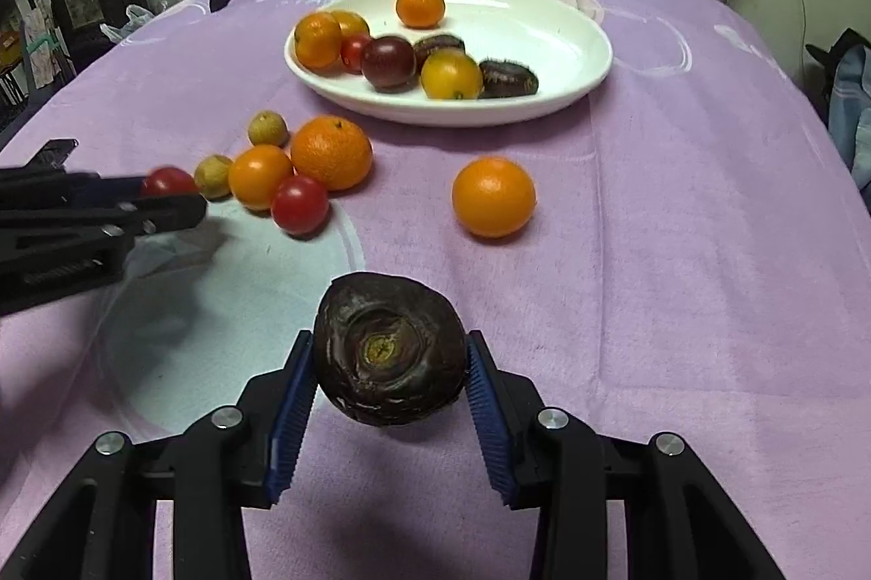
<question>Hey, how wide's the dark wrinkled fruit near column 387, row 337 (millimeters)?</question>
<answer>42 millimeters</answer>
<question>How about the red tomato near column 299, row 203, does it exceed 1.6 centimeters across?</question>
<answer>Yes</answer>
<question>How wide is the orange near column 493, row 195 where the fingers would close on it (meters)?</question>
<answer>0.038 meters</answer>
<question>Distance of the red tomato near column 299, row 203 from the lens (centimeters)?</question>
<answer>19.3 centimeters</answer>
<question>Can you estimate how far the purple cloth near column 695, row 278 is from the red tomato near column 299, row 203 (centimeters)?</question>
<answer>20.0 centimeters</answer>
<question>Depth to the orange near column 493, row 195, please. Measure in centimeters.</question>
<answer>17.5 centimeters</answer>
